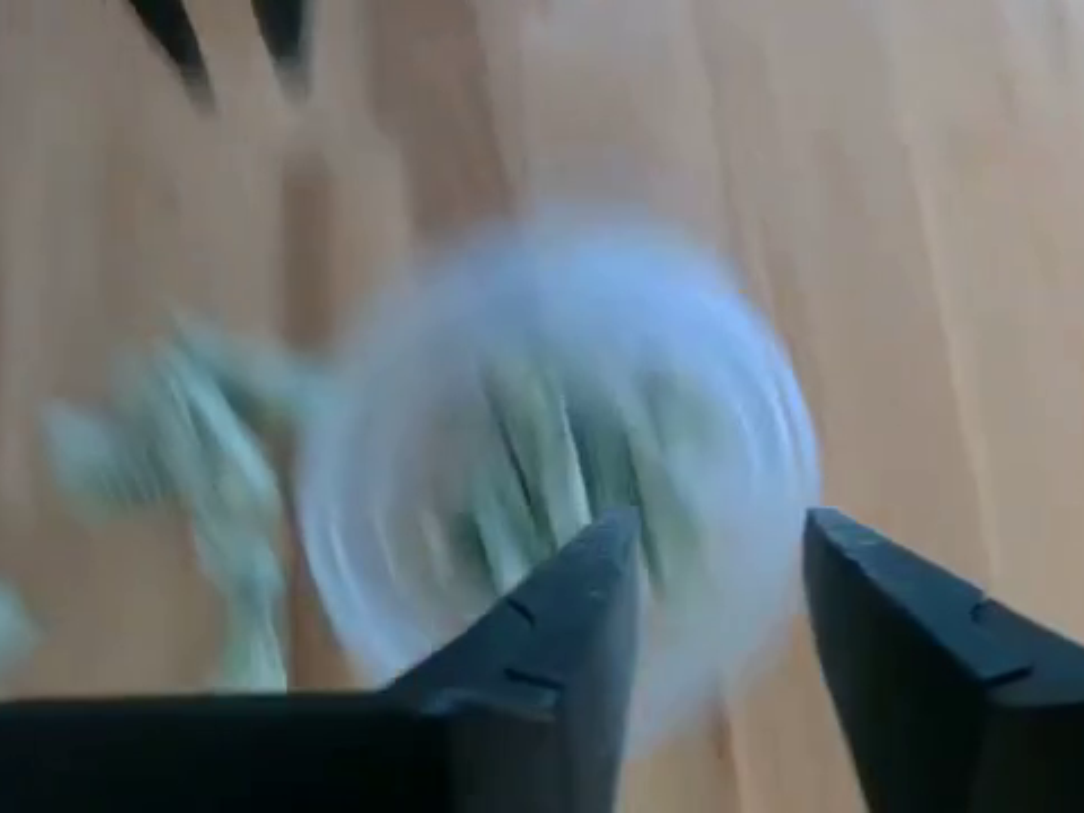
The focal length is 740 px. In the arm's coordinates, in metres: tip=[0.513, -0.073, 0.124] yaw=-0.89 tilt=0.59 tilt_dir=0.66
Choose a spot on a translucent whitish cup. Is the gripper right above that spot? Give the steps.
Translucent whitish cup: pixel (610, 290)
Going straight down, the gripper lands at: (682, 559)
Offset right in the image: about -0.024 m
Offset up in the image: about 0.089 m
Image right, in the arm's axes = (cos(yaw), sin(yaw)) = (cos(-0.89), sin(-0.89)) = (0.629, -0.777)
Image up, in the arm's axes = (-sin(yaw), cos(yaw)) = (0.777, 0.629)
Move = offset right * image right + offset up * image up = -0.024 * (0.629, -0.777) + 0.089 * (0.777, 0.629) = (0.054, 0.075) m
Target = tip + move = (0.513, -0.073) + (0.054, 0.075) = (0.567, 0.002) m
Distance to move = sqrt(0.054^2 + 0.075^2) = 0.092 m
Lined up (within 0.02 m)? 0.092 >= 0.02, so no
